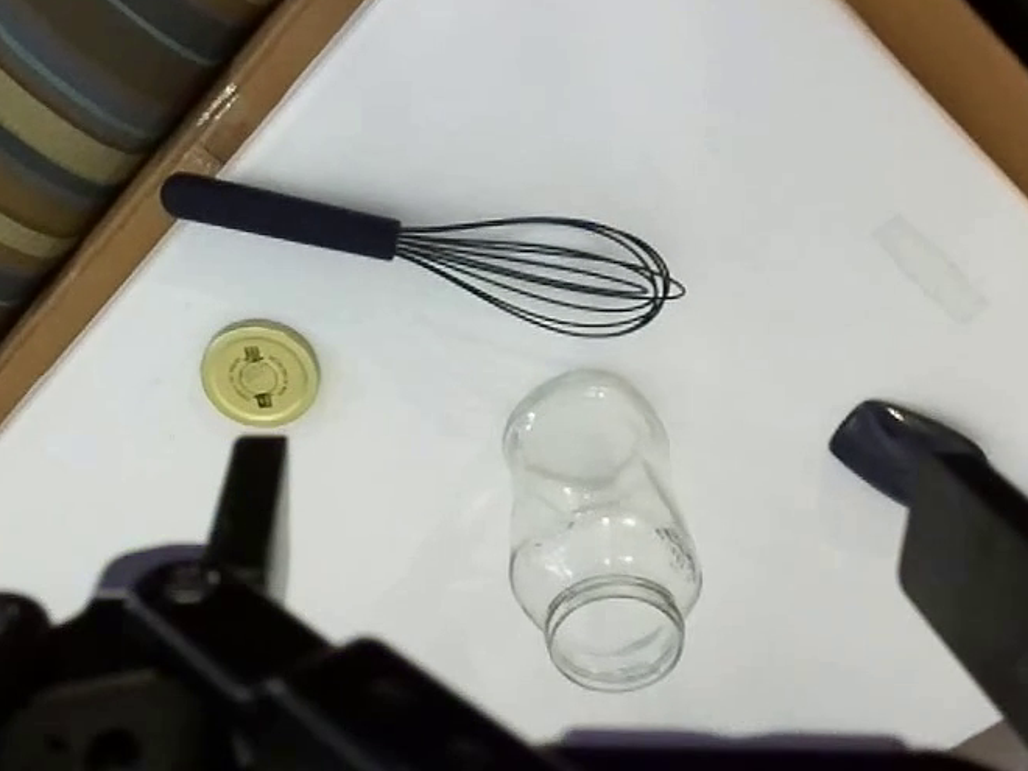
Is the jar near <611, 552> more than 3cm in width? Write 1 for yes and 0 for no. 1
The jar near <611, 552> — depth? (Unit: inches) 20in
